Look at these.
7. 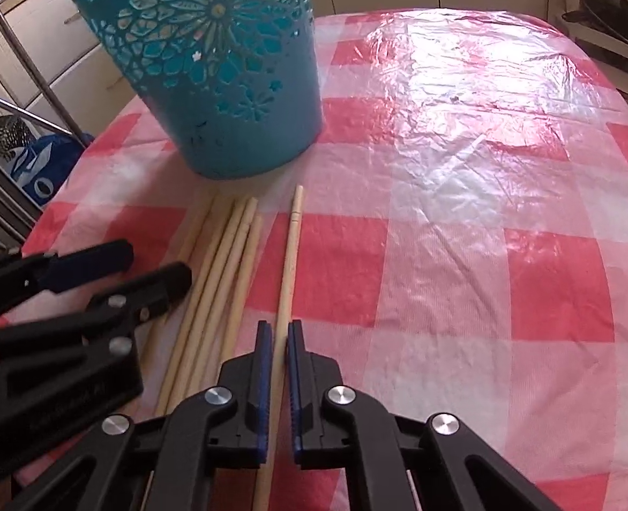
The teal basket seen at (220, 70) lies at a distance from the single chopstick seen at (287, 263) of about 95 millimeters.
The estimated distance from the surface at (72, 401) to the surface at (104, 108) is 1317 millimeters.
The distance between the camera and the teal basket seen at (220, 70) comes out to 129 millimeters.
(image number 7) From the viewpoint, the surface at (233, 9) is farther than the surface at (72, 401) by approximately 45 millimeters.
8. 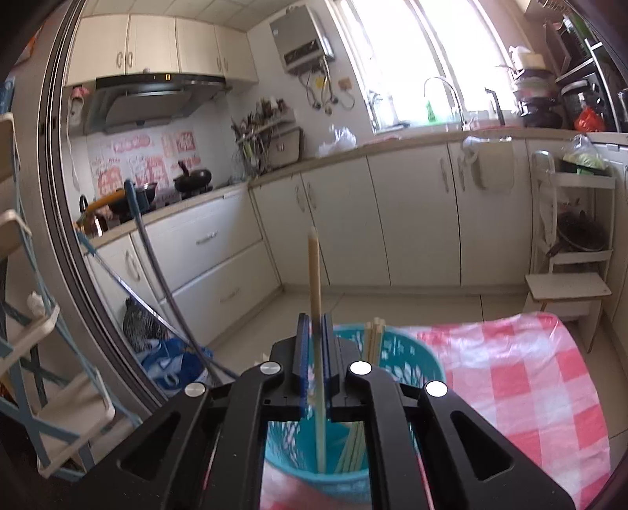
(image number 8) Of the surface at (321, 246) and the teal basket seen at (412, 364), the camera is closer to the teal basket seen at (412, 364).
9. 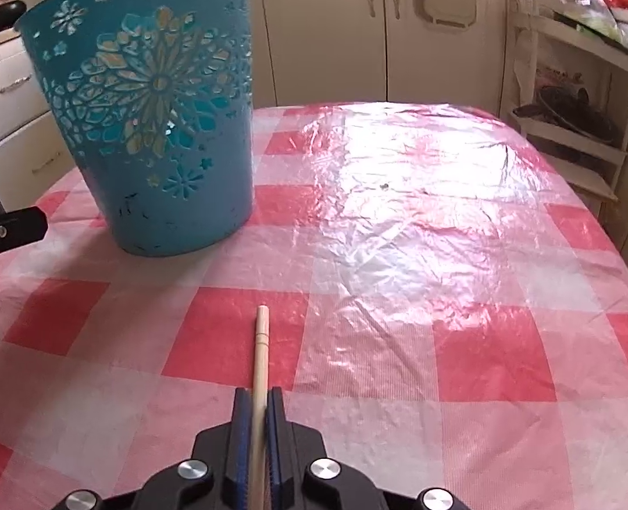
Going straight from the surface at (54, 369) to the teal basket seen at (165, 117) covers 134 millimeters.
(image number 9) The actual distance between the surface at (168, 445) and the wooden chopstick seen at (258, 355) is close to 51 millimeters.
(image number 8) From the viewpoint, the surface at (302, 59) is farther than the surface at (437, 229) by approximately 232 millimeters.
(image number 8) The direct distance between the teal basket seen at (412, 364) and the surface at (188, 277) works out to 1154 millimeters.
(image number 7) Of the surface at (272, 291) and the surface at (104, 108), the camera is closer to the surface at (272, 291).
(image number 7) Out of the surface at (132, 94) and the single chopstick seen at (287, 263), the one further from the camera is the surface at (132, 94).
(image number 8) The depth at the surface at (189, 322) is 1056 millimeters.
